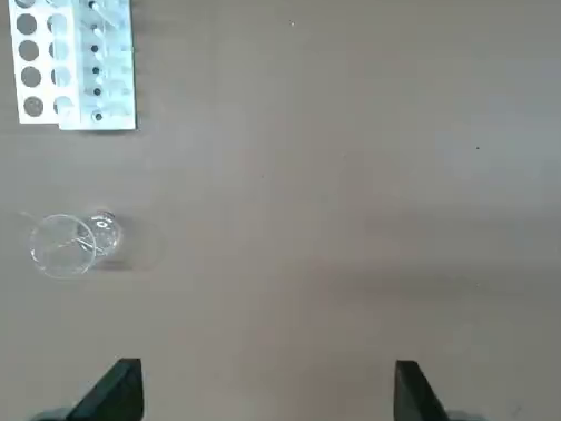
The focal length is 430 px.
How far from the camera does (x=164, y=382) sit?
0.626 m

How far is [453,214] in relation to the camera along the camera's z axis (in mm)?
597

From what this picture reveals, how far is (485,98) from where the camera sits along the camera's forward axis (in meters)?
0.582

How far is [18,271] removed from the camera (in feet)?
2.018

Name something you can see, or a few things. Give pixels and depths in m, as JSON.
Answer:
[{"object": "thin rod", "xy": [90, 246], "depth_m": 0.605}, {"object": "white test-tube rack", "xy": [75, 42], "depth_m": 0.494}]

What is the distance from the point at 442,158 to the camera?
0.591m

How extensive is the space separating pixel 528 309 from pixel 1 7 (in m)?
0.833

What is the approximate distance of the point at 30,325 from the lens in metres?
0.622

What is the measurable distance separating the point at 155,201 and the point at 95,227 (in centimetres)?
9.1

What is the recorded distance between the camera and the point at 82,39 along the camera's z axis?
0.564 meters

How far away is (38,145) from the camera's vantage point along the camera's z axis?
1.966 feet

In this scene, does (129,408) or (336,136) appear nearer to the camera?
(129,408)

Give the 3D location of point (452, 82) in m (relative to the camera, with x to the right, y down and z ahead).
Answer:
(0.233, -0.173, 0.582)

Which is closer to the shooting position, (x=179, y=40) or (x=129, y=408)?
(x=129, y=408)

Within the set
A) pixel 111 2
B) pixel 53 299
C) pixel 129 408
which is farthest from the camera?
pixel 53 299

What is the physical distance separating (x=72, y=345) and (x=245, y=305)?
0.258 m

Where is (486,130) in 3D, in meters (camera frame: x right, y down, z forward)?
(0.284, -0.109, 0.586)

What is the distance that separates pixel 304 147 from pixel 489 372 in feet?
1.398
